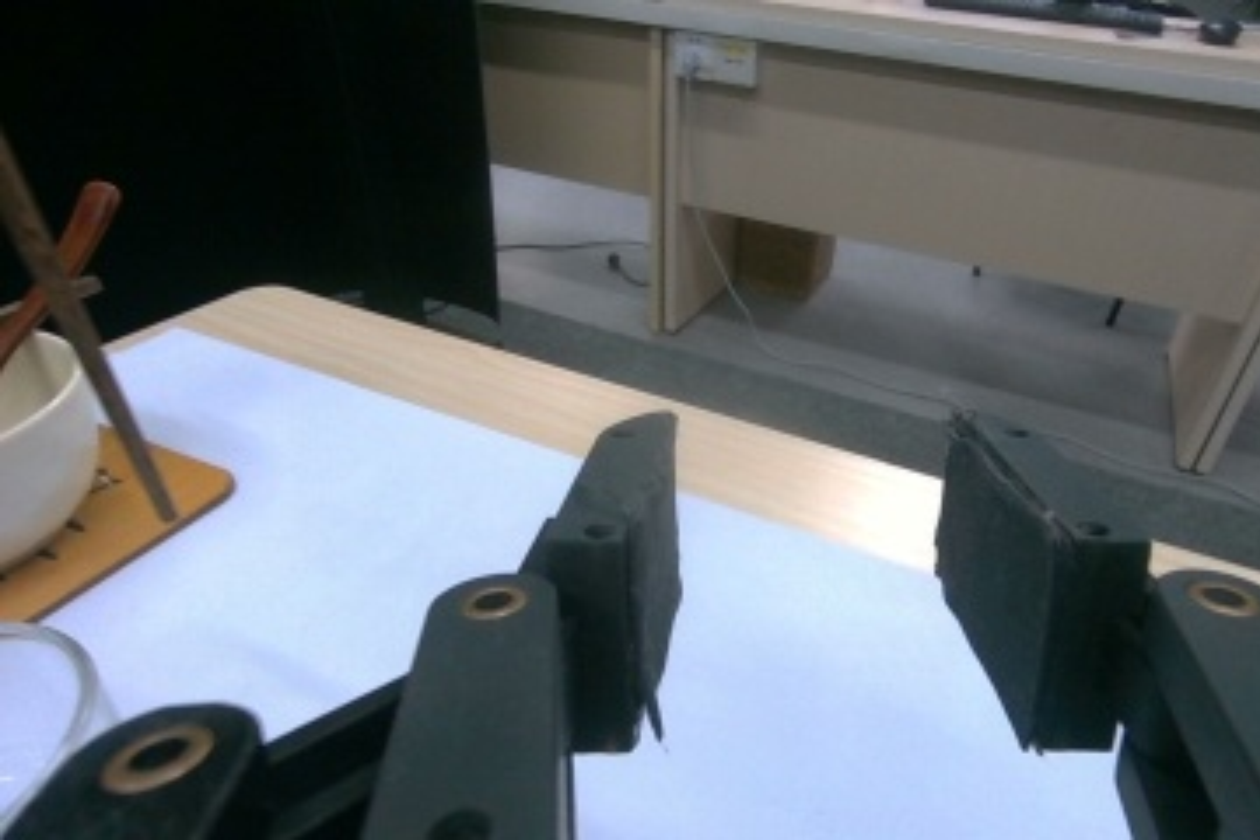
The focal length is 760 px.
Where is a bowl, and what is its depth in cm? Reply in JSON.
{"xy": [57, 446], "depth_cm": 28.1}
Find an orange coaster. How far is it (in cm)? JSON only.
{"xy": [117, 530], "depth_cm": 31.9}
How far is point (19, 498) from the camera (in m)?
0.27
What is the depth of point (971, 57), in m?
1.28
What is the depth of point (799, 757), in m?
0.25
